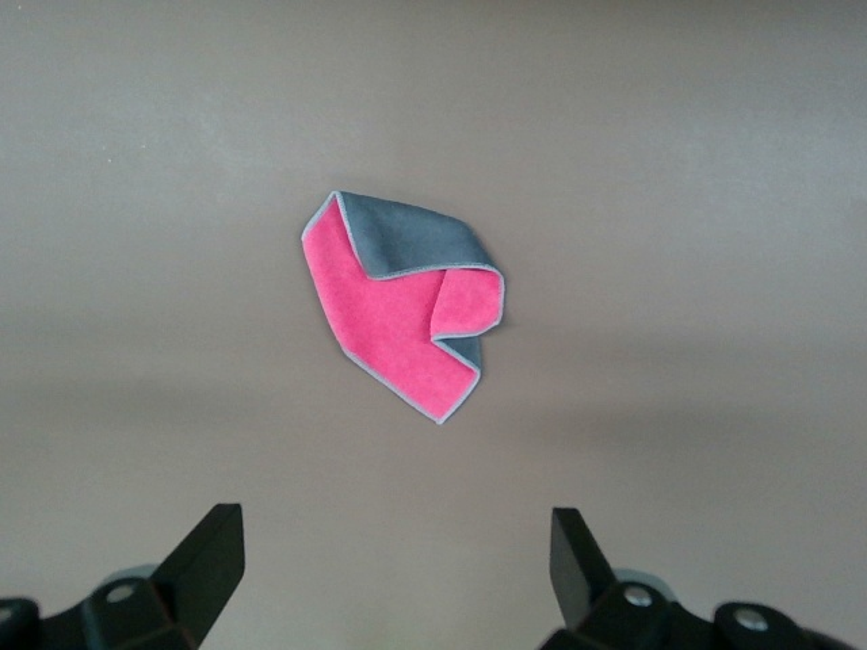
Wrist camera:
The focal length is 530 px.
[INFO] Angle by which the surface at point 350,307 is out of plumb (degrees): 75
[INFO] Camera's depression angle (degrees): 79
